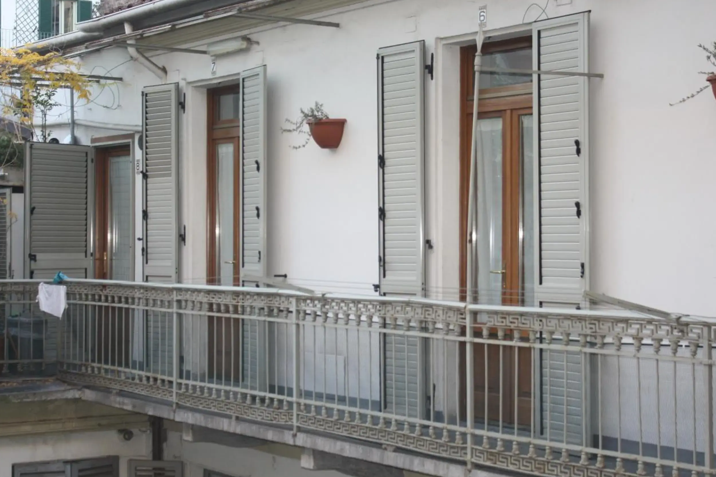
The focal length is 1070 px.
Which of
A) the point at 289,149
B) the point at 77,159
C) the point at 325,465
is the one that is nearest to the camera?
the point at 325,465

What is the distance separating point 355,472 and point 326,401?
2.19 feet

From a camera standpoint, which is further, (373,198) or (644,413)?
(373,198)

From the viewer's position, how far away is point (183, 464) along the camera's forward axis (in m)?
12.2

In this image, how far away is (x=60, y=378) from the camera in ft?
37.6

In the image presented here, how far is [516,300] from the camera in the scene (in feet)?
28.5

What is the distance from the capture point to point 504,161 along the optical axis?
29.1 ft

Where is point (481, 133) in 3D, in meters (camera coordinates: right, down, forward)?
(1.04, -0.89, 9.04)

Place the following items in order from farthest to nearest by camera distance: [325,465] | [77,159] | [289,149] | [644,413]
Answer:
1. [77,159]
2. [289,149]
3. [325,465]
4. [644,413]

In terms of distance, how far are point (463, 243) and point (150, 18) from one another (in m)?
5.47

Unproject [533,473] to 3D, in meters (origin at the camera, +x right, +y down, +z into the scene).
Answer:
(1.10, 1.48, 6.72)

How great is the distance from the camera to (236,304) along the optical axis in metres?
9.34

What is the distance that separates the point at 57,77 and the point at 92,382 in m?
4.01

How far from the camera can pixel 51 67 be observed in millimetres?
13276

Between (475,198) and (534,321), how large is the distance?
8.48ft

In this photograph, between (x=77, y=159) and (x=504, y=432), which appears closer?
(x=504, y=432)

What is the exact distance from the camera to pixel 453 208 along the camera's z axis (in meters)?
9.22

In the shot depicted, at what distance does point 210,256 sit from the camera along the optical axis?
1211 centimetres

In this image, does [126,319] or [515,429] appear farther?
[126,319]

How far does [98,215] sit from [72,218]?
0.60 m

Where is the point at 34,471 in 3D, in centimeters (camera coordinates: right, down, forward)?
(-354, 255, 1170)

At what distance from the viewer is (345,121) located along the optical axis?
1015 centimetres

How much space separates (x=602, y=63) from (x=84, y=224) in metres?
7.74
